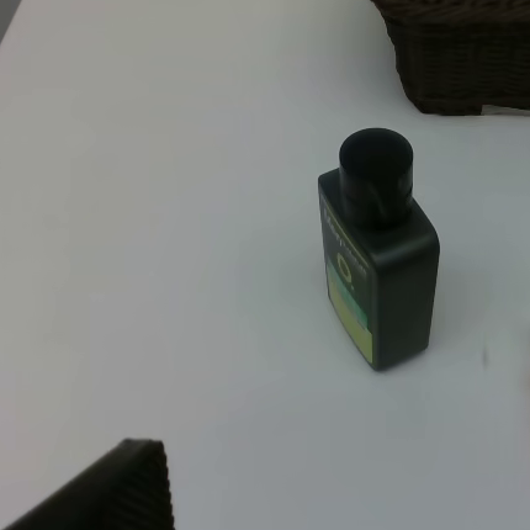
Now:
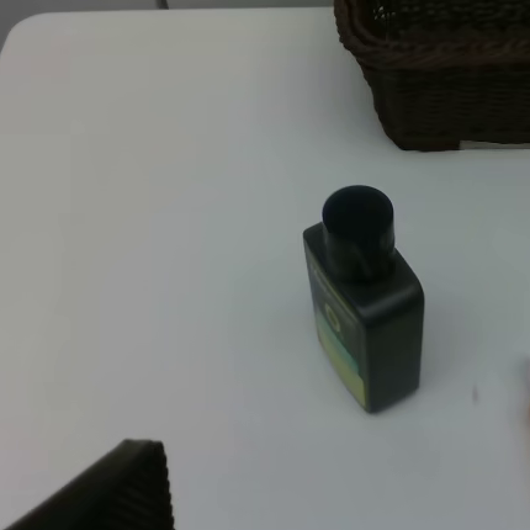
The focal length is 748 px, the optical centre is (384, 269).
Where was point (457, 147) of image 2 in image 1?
[479, 112]
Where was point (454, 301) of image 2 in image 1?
[468, 263]
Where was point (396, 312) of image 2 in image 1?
[410, 260]
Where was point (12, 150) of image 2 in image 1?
[30, 94]
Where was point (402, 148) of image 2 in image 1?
[422, 111]
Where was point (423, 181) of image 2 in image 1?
[443, 144]
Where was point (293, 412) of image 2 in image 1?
[300, 364]
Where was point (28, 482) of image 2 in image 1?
[30, 419]
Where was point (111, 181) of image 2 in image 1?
[127, 129]
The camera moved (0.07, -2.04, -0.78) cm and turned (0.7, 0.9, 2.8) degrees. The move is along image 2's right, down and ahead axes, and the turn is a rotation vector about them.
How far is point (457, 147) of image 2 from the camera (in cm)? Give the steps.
In image 1: (479, 112)
Lens distortion: small
With the camera's turn undone = (479, 112) rotated by (-0.7, -0.9, -2.8) degrees = (459, 118)
Disparity in y = 118 - 147 = -29 px
Pixels from centre = 118 - 269 = -151 px
Depth = (focal length × move down - pixels from centre × move ahead) / disparity = (748 × (-2.04) - (-151) × (-0.78)) / (-29) = (-1525.92 - 117.78) / (-29) = -1643.7 / (-29) = 56.7 cm
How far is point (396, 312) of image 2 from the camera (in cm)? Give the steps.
In image 1: (410, 260)
Lens distortion: small
With the camera's turn undone = (410, 260) rotated by (-0.7, -0.9, -2.8) degrees = (398, 268)
Disparity in y = 268 - 312 = -44 px
Pixels from centre = 268 - 269 = -1 px
Depth = (focal length × move down - pixels from centre × move ahead) / disparity = (748 × (-2.04) - (-1) × (-0.78)) / (-44) = (-1525.92 - 0.78) / (-44) = -1526.7 / (-44) = 34.7 cm
